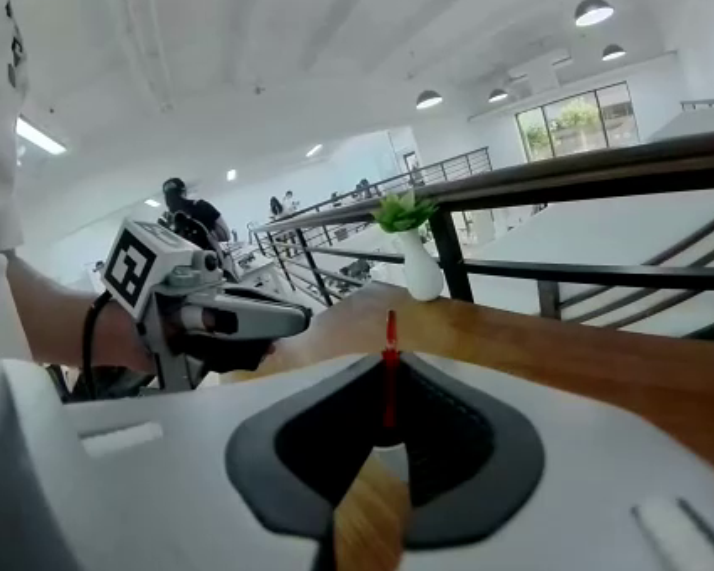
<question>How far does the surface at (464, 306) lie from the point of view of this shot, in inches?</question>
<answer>24.3 in.</answer>
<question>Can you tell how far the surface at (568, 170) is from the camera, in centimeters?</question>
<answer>32.1 cm.</answer>
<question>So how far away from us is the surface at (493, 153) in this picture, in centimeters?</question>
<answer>617.9 cm.</answer>
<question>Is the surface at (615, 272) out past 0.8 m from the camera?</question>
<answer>No.</answer>
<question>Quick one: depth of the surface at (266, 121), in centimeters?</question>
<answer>415.5 cm.</answer>
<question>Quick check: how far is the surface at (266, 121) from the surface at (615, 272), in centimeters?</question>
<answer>542.3 cm.</answer>
